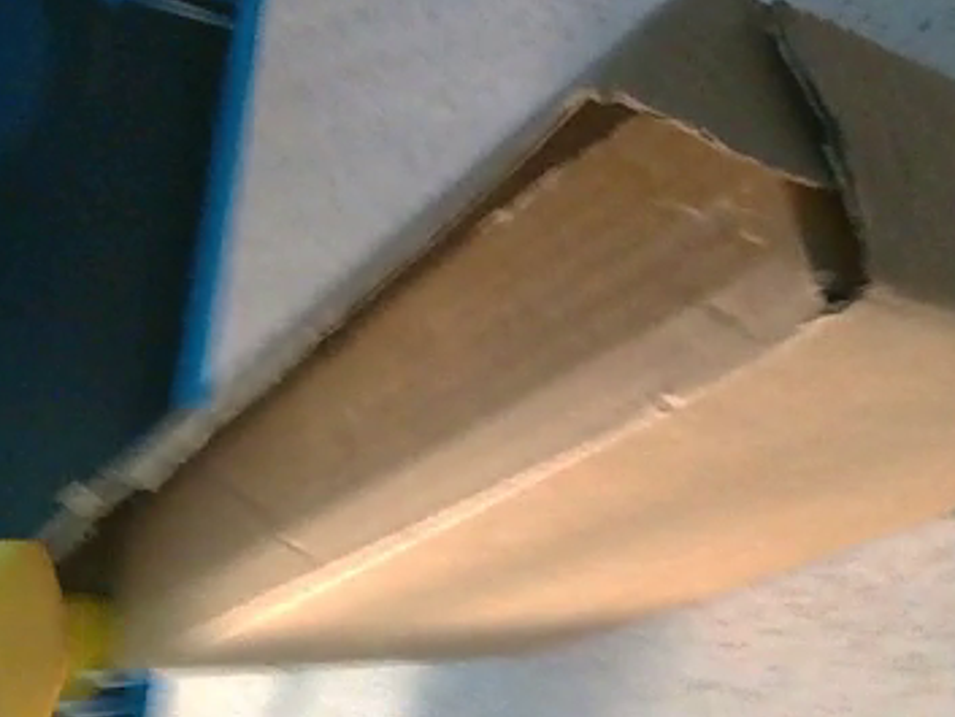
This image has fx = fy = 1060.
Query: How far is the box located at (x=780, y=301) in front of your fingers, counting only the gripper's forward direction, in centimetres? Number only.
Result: 6.1
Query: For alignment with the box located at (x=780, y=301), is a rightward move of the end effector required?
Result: yep
